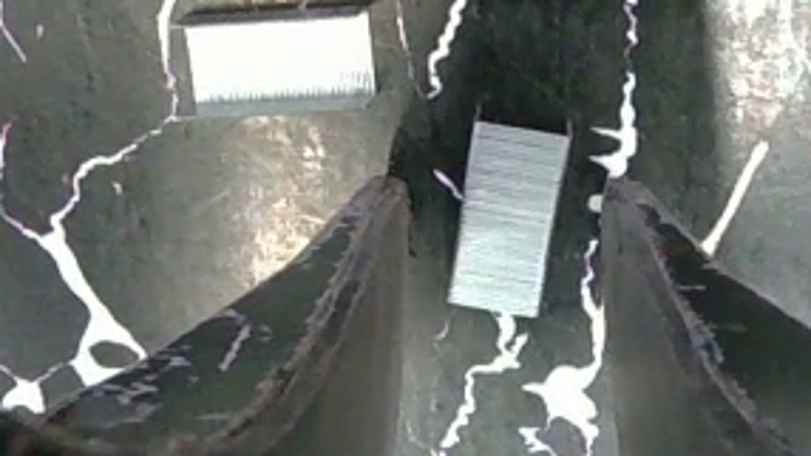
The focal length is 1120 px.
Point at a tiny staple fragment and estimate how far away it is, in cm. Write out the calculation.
Location: (304, 58)
Endpoints: (186, 67), (373, 55)
Span in pixels = sqrt((373 - 186)^2 + (67 - 55)^2) = 187 px
Physical span: about 2.6 cm
Depth = focal length * physical span / span in pixels = 1120 * 2.6 / 187 = 15.6 cm
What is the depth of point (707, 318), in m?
0.10
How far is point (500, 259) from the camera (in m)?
0.15
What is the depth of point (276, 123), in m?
0.15
